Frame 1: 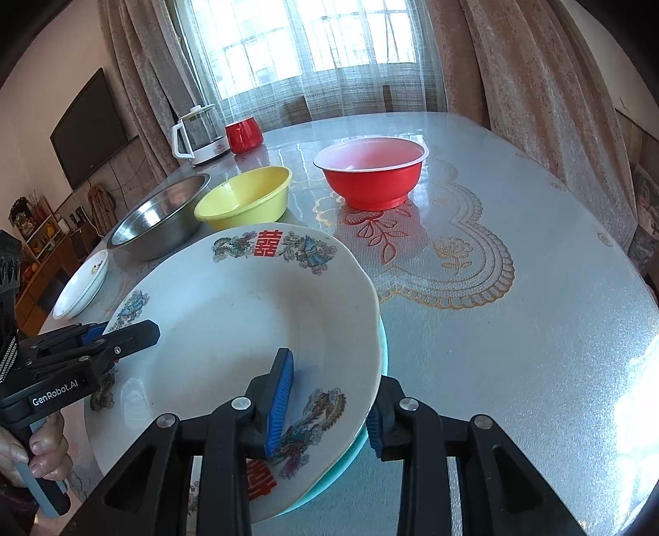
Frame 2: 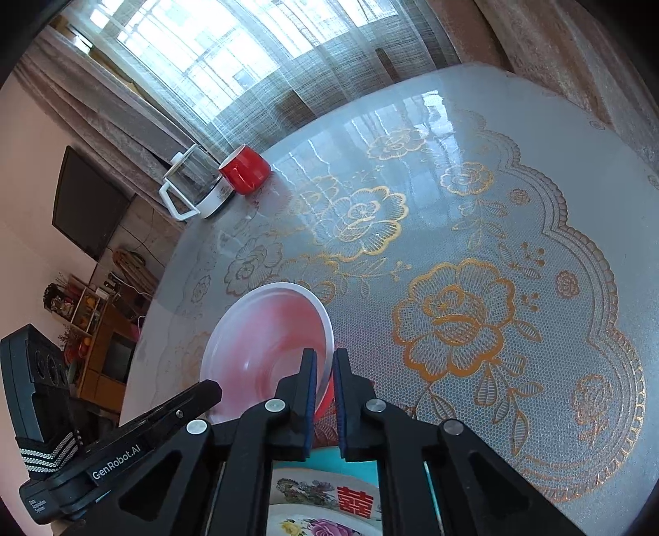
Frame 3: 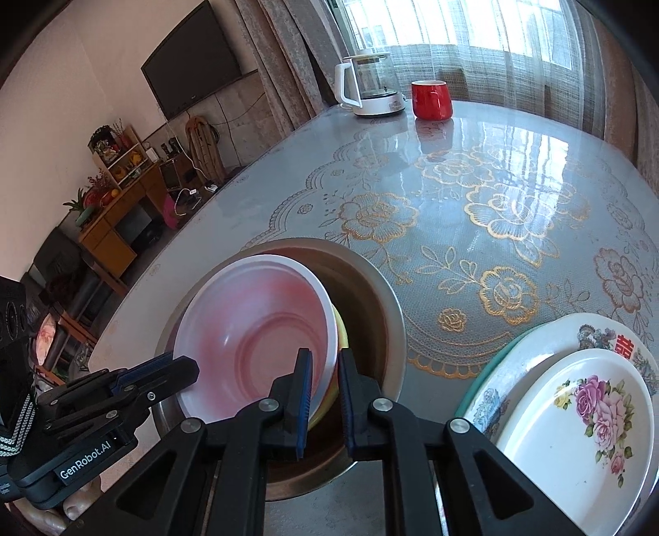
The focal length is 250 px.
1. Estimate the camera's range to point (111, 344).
10.6 inches
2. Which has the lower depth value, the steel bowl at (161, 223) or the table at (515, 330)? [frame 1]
The table
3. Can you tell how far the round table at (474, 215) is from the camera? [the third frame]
8.8 inches
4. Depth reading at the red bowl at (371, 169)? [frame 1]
7.6 inches
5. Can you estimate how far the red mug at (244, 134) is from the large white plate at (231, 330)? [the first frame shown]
23.3 inches
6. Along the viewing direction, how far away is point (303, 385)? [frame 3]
3.6 inches
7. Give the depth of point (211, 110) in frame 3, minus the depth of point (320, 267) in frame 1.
43.7 inches
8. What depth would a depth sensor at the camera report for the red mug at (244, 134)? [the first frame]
21.5 inches
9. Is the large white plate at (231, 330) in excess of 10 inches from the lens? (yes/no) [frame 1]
No
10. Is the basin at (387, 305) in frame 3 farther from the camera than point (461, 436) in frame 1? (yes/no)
Yes
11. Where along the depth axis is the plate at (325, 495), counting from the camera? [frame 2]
4.0 inches
